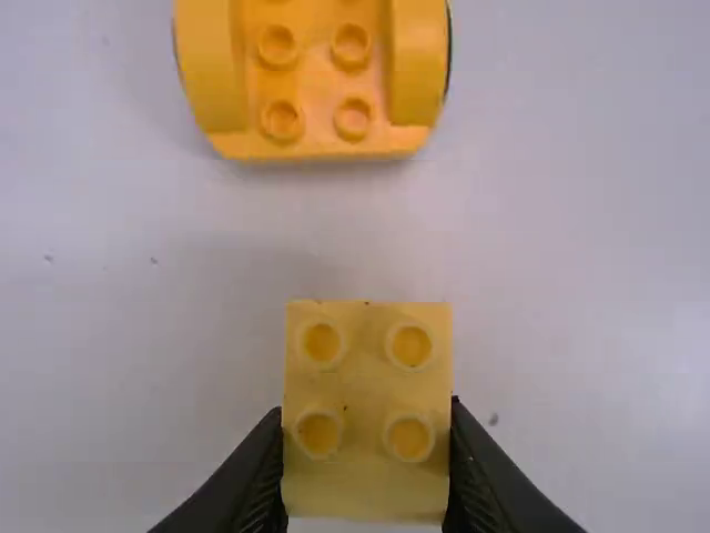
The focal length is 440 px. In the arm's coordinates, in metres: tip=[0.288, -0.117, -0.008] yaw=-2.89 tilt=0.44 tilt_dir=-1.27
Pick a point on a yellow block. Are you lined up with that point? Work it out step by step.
Yellow block: pixel (366, 412)
Spot straight below the gripper: (366, 428)
Offset right in the picture ≈ 0.001 m
Offset up in the picture ≈ 0.007 m
Picture right, in the arm's axes = (cos(yaw), sin(yaw)) = (cos(-2.89), sin(-2.89)) = (-0.969, -0.249)
Picture up, in the arm's axes = (-sin(yaw), cos(yaw)) = (0.249, -0.969)
Move = offset right × picture right + offset up × picture up = 0.001 × (-0.969, -0.249) + 0.007 × (0.249, -0.969) = (0.001, -0.007) m
Target = tip + move = (0.288, -0.117) + (0.001, -0.007) = (0.289, -0.124) m
Distance to move = √(0.001² + (-0.007)²) = 0.007 m
Lined up (within 0.02 m)? 0.007 < 0.02, so yes
